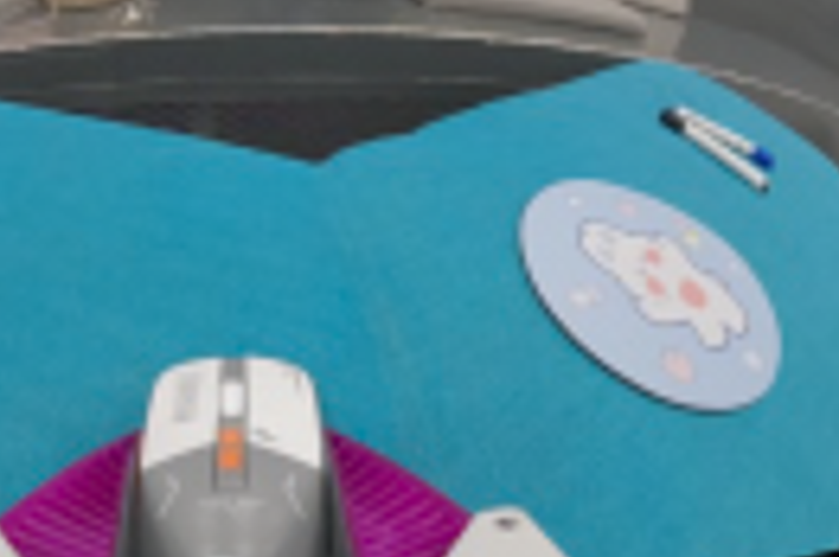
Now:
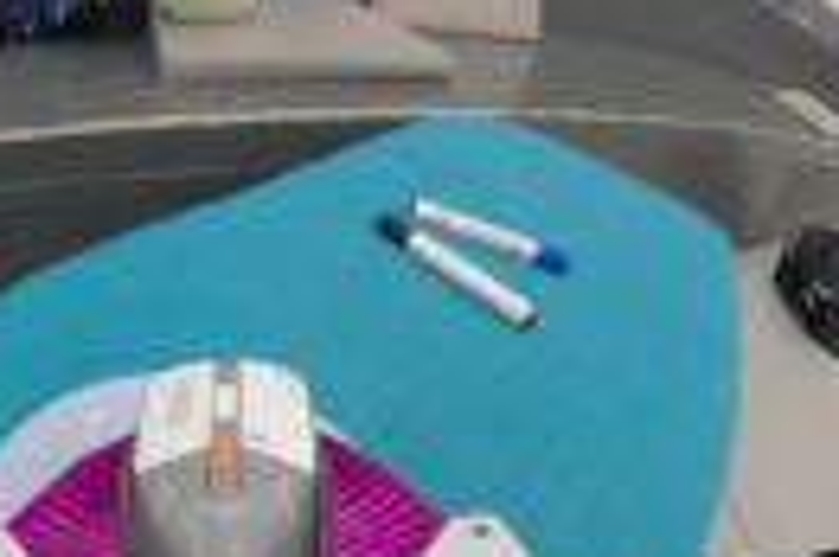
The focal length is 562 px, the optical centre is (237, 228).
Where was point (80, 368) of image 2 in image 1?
[526, 177]
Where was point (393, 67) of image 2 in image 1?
[604, 18]
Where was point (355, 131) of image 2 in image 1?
[593, 62]
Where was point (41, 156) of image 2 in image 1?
[345, 51]
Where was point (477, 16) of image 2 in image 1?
out of view
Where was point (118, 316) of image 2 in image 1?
[528, 149]
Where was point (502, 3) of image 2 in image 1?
out of view
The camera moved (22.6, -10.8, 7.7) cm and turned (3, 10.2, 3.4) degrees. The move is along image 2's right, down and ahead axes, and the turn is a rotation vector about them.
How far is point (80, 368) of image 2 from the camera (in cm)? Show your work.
Same point in image 1: (526, 177)
Lens distortion: too large to triangulate
Depth by eye ≈ 31.1 cm
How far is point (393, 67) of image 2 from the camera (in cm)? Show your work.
Same point in image 1: (604, 18)
Lens distortion: too large to triangulate
Depth by eye ≈ 79.4 cm
